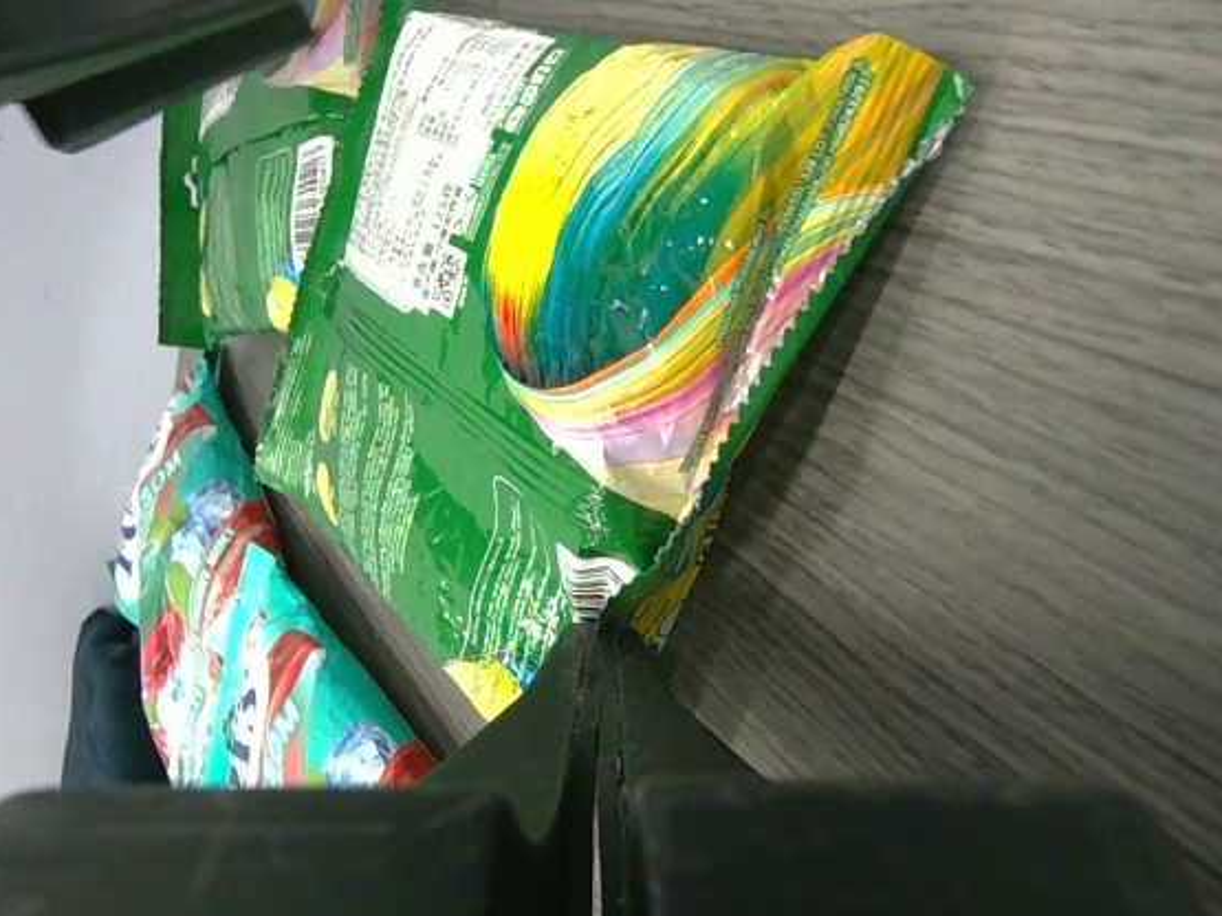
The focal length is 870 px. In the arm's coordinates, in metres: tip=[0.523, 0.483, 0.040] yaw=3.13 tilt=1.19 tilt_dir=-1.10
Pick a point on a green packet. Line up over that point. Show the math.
Green packet: at (252, 144)
Spot straight below the gripper: (672, 639)
Offset right in the image ≈ -0.153 m
Offset up in the image ≈ 0.151 m
Image right, in the arm's axes = (cos(yaw), sin(yaw)) = (cos(3.13), sin(3.13)) = (-1.000, 0.012)
Image up, in the arm's axes = (-sin(yaw), cos(yaw)) = (-0.012, -1.000)
Move = offset right * image right + offset up * image up = -0.153 * (-1.000, 0.012) + 0.151 * (-0.012, -1.000) = (0.151, -0.153) m
New position = tip + move = (0.523, 0.483) + (0.151, -0.153) = (0.674, 0.330) m
Length of the move = sqrt(0.151^2 + (-0.153)^2) = 0.215 m
Lined up before moving (within 0.02 m)? 0.215 >= 0.02, so no
